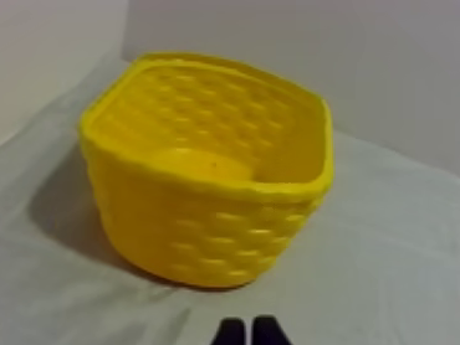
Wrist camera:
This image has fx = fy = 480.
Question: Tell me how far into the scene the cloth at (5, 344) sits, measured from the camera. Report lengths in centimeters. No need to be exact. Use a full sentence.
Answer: From the lens, the cloth at (5, 344) is about 31 cm away.

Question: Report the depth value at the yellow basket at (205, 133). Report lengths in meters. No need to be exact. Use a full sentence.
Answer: Relative to the camera, the yellow basket at (205, 133) sits at a depth of 0.52 m.

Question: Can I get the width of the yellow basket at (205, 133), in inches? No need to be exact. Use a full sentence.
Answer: From the image, the width of the yellow basket at (205, 133) is estimated at 7 in.

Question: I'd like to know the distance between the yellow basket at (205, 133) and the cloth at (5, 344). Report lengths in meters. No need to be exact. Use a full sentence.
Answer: The actual distance between the yellow basket at (205, 133) and the cloth at (5, 344) is close to 0.32 m.

